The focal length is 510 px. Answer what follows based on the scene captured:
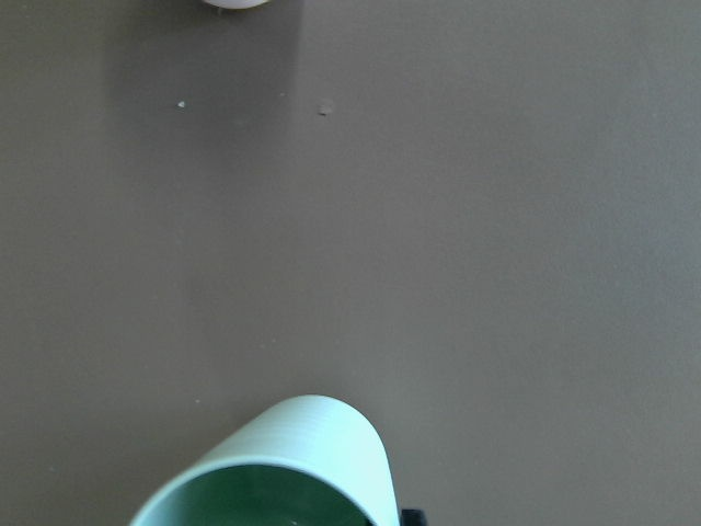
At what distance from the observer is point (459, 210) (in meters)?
0.201

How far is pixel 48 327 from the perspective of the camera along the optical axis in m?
0.214

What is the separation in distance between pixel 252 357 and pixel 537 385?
0.378ft

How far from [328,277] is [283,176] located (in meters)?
0.045

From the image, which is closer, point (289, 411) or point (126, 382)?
point (289, 411)

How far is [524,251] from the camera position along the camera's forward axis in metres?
0.200

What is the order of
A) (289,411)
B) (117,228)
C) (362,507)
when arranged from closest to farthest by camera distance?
(362,507)
(289,411)
(117,228)

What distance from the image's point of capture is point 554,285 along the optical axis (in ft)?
0.655

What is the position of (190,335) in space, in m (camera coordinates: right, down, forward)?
(-0.067, 0.031, 0.210)

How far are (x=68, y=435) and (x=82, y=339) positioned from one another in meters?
0.042

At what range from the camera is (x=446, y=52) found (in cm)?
19.9

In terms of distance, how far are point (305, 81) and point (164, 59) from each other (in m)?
0.058

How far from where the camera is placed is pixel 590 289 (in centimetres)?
19.9

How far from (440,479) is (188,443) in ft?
0.345

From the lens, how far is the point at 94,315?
0.696 feet

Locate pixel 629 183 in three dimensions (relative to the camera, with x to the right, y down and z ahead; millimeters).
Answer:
(108, -30, 196)

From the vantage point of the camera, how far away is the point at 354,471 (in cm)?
15.6

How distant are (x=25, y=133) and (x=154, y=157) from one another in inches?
2.23

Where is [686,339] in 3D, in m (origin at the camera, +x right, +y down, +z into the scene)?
(0.131, 0.030, 0.197)

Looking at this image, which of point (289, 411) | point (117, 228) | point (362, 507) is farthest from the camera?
point (117, 228)

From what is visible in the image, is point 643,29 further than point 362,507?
Yes

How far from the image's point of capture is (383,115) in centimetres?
20.1
